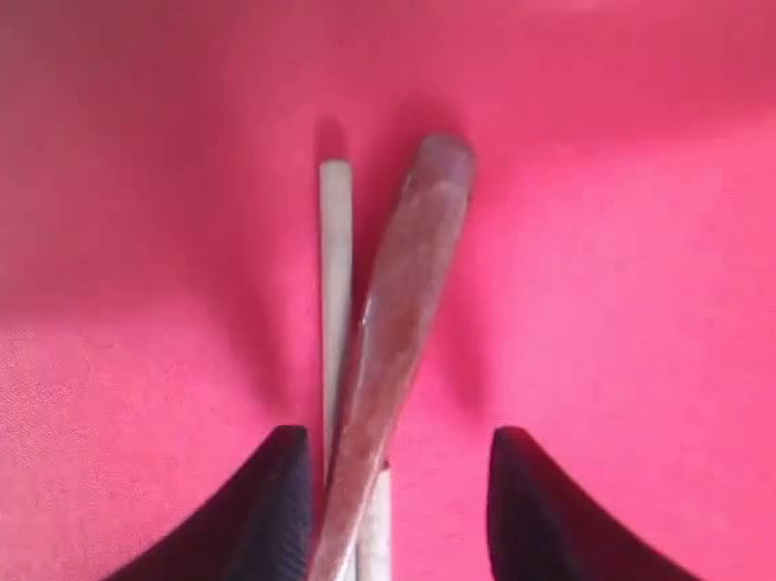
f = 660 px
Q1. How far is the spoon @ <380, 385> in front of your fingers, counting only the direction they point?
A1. 0.4 inches

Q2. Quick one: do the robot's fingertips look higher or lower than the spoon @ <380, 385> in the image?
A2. lower

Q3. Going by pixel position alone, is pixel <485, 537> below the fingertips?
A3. yes

